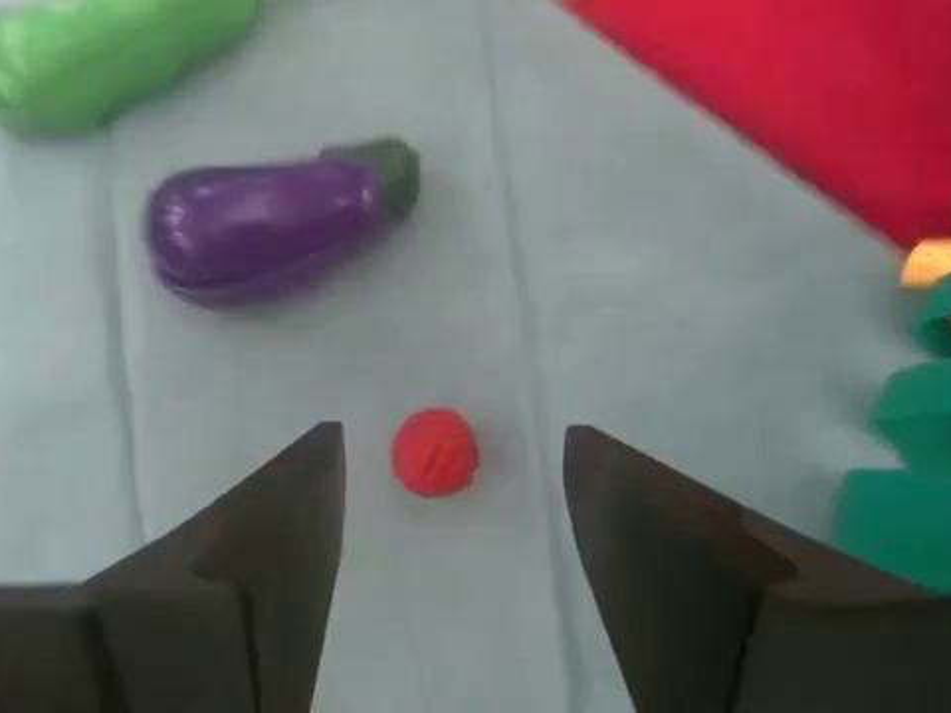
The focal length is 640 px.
> Name the object, the purple eggplant or the small red berry, that is farther from the gripper's fingertips.
the purple eggplant
> If we drive the gripper forward 2 inches, do the fingertips stop short of the point where they'd be even with the green cucumber? (yes/no)
yes
> Along the horizontal axis, is the end effector left of the green cucumber? (yes/no)
no
